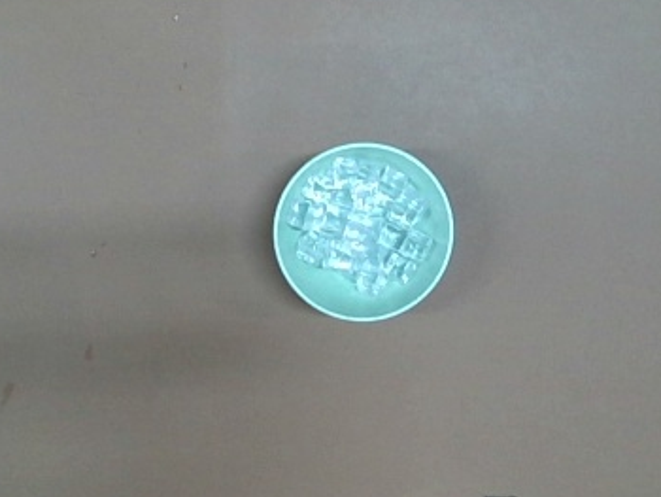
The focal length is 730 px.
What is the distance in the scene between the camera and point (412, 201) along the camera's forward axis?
1.865ft

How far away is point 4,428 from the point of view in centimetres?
62.0

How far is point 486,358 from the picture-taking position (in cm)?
61.5

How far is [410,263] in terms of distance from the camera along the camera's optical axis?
57.1 centimetres

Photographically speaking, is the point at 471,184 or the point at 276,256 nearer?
the point at 276,256

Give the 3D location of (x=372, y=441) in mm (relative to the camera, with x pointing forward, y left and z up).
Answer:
(626, -36, -165)

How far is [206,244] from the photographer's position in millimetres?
597

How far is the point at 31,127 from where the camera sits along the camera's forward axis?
1.903ft

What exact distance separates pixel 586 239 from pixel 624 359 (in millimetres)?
109

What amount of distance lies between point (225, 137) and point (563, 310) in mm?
312

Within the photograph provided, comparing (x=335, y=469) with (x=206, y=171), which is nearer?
(x=206, y=171)

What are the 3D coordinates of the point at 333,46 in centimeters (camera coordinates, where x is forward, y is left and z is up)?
(57.4, -0.2, 15.9)

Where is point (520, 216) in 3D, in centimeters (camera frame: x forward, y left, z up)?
(59.7, -15.4, 2.6)

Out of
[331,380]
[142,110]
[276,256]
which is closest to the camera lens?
[276,256]

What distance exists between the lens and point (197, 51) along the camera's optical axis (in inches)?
22.56

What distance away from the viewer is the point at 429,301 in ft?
1.99

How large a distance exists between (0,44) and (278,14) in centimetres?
22.1

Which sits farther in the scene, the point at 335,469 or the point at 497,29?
the point at 335,469

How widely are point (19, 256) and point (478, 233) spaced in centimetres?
37.7

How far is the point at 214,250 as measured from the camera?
0.60 meters

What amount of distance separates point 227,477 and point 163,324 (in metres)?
0.14

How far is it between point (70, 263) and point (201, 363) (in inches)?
5.35

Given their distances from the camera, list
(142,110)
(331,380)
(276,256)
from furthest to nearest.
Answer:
(331,380), (142,110), (276,256)
